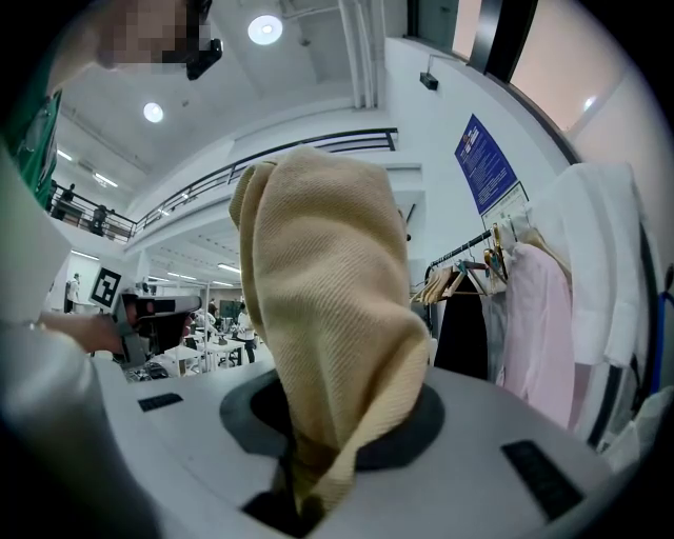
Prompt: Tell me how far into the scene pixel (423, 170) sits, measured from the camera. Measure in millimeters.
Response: It's 1288 mm away.

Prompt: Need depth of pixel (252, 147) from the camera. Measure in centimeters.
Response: Looks like 248.8 cm.

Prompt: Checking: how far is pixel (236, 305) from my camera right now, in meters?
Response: 4.277 m or so.

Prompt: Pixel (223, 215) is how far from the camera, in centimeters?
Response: I'd estimate 177.1 cm.

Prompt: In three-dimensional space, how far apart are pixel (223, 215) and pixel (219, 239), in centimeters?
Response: It's about 159.4 cm.

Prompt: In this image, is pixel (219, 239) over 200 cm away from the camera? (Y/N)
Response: Y

